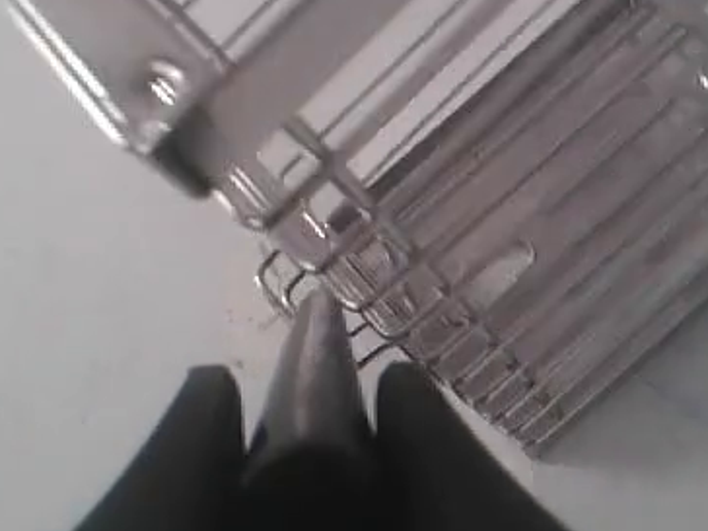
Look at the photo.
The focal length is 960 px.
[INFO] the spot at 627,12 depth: 32.0 cm.
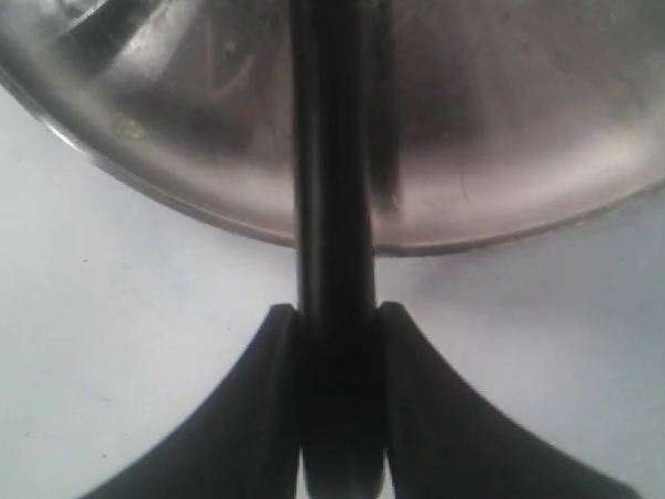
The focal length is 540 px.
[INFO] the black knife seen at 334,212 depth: 11.2 cm.
